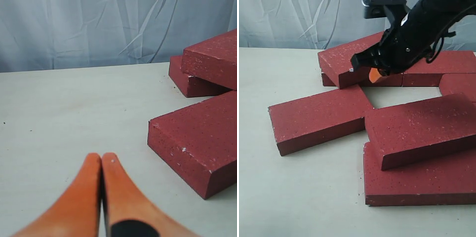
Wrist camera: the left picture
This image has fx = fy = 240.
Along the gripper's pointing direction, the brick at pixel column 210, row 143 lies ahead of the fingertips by 7.1 inches.
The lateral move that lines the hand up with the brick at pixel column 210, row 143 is 5.6 inches right.
